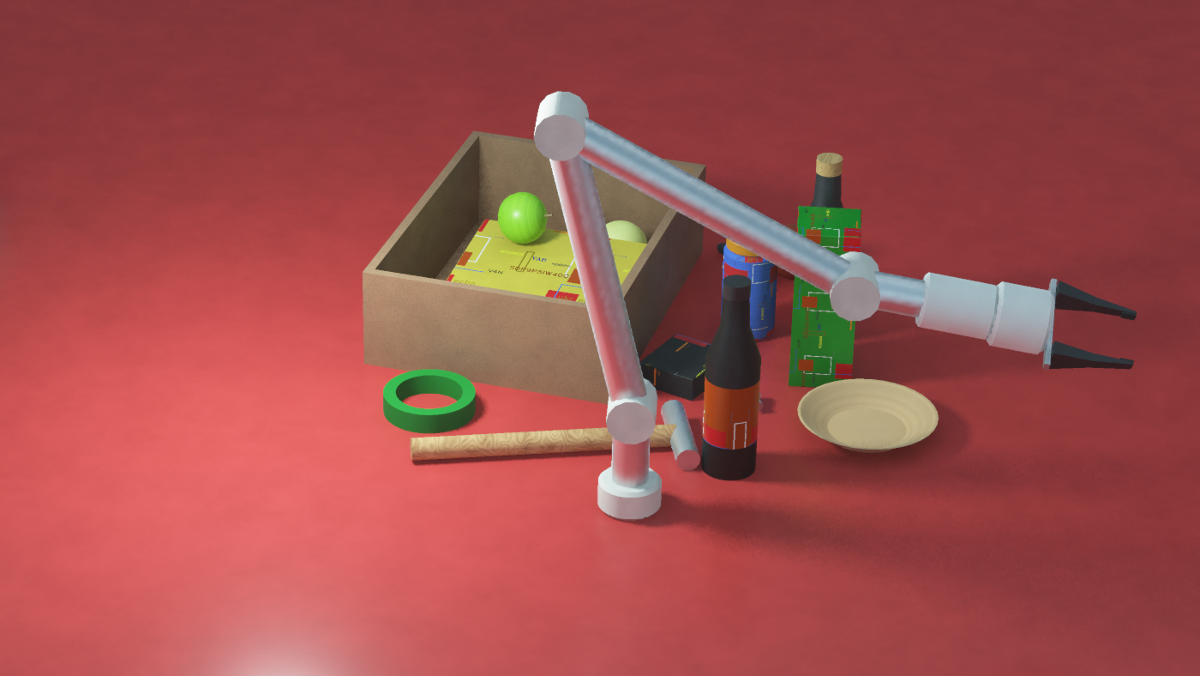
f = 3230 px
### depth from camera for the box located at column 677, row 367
I'd estimate 3.70 meters.

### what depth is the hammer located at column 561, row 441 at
About 3.56 meters.

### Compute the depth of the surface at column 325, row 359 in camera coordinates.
The surface at column 325, row 359 sits about 3.75 meters away.

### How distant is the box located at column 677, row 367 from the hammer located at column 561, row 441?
They're about 0.20 meters apart.

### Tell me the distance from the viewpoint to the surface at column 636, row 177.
Roughly 3.27 meters from the viewpoint.

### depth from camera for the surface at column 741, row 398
It's 3.49 meters away.

